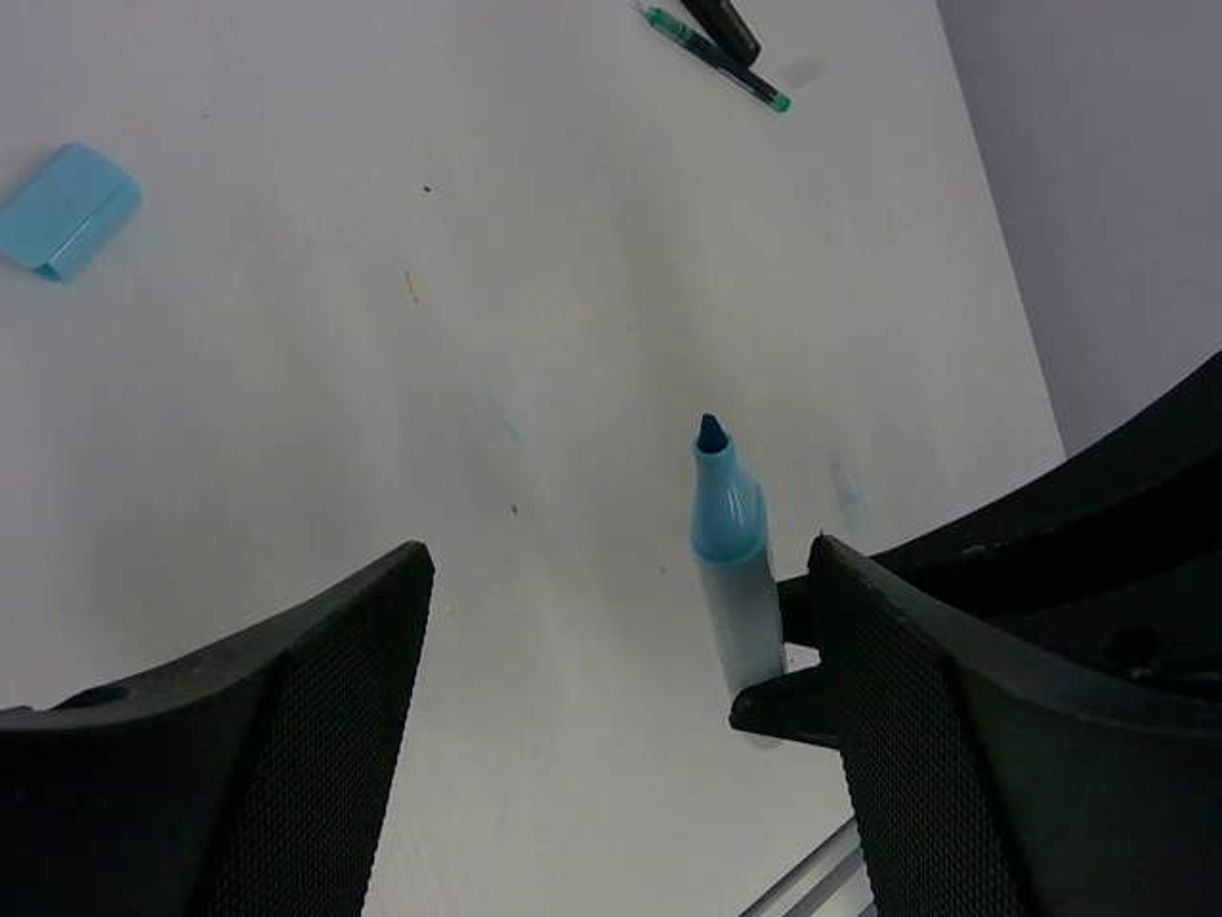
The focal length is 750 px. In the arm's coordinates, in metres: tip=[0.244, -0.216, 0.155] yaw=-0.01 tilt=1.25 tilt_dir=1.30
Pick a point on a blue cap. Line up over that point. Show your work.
Blue cap: pixel (79, 199)
Spot straight below the gripper: (360, 609)
Offset right in the picture ≈ -0.101 m
Offset up in the picture ≈ 0.112 m
Picture right, in the arm's axes = (cos(yaw), sin(yaw)) = (cos(-0.01), sin(-0.01)) = (1.000, -0.010)
Picture up, in the arm's axes = (-sin(yaw), cos(yaw)) = (0.010, 1.000)
Move = offset right · picture right + offset up · picture up = -0.101 · (1.000, -0.010) + 0.112 · (0.010, 1.000) = (-0.100, 0.113) m
Goal = tip + move = (0.244, -0.216) + (-0.100, 0.113) = (0.144, -0.103) m
Length of the move = √((-0.100)² + 0.113²) = 0.151 m
Lined up to begin with (within 0.02 m)? 0.151 ≥ 0.02, so no
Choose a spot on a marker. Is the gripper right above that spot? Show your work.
Marker: pixel (697, 46)
Spot straight below the gripper: (360, 609)
Offset right in the picture ≈ 0.158 m
Offset up in the picture ≈ 0.326 m
Picture right, in the arm's axes = (cos(yaw), sin(yaw)) = (cos(-0.01), sin(-0.01)) = (1.000, -0.010)
Picture up, in the arm's axes = (-sin(yaw), cos(yaw)) = (0.010, 1.000)
Move = offset right · picture right + offset up · picture up = 0.158 · (1.000, -0.010) + 0.326 · (0.010, 1.000) = (0.161, 0.324) m
Goal = tip + move = (0.244, -0.216) + (0.161, 0.324) = (0.405, 0.108) m
Length of the move = √(0.161² + 0.324²) = 0.362 m
Lined up (within 0.02 m)? 0.362 ≥ 0.02, so no
